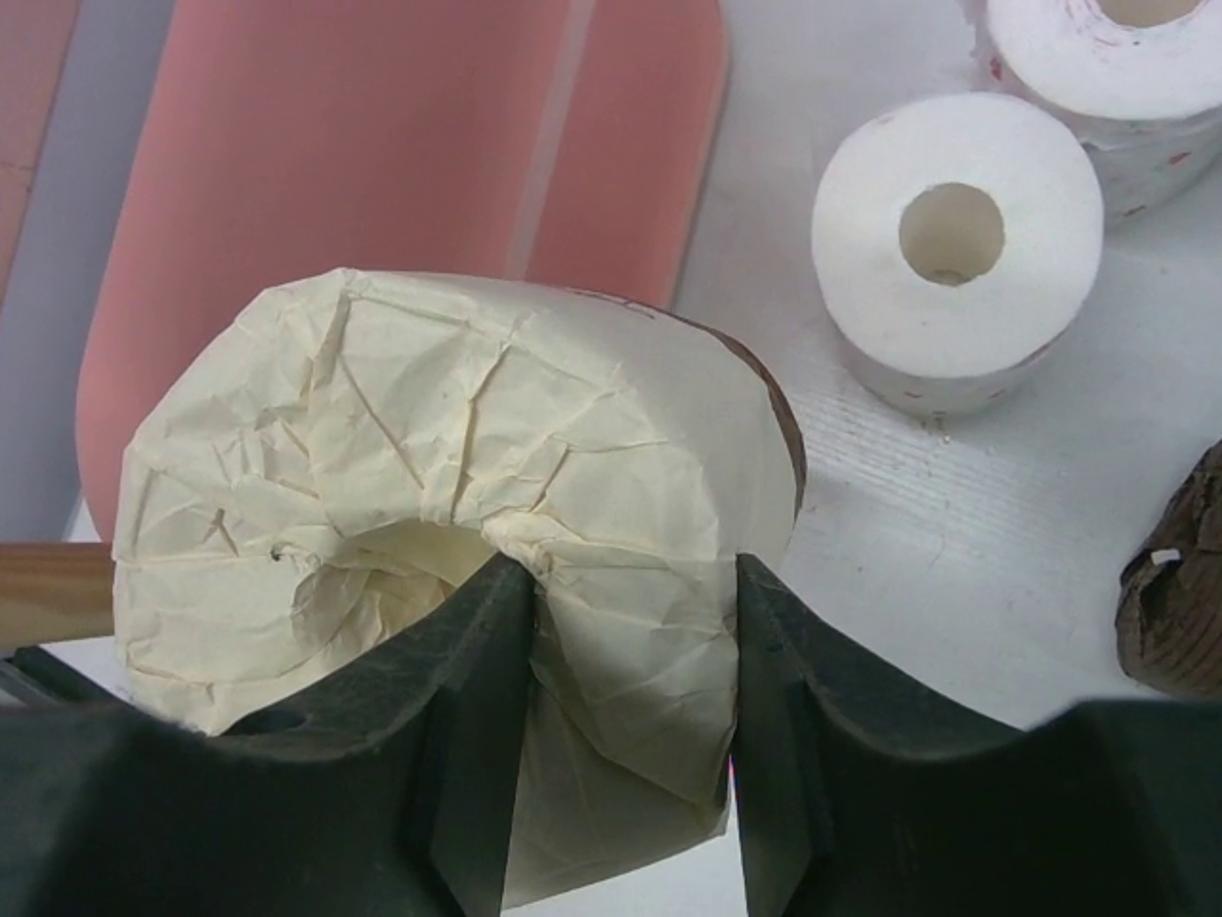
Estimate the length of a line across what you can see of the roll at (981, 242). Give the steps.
True span ~ 10.2 cm
Edges: (826, 300), (1100, 199)
Apparent span = sqrt((1100 - 826)**2 + (300 - 199)**2) = 292 px
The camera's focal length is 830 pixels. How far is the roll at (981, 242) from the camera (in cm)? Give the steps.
Distance = focal length * true span / apparent span = 830 * 10.2 / 292 = 29.0 cm
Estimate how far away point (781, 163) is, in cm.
45.0
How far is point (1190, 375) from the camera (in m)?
0.382
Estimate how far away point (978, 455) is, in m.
0.407
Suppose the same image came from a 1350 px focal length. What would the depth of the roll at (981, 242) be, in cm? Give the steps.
Distance = focal length * true span / apparent span = 1350 * 10.2 / 292 = 47.2 cm
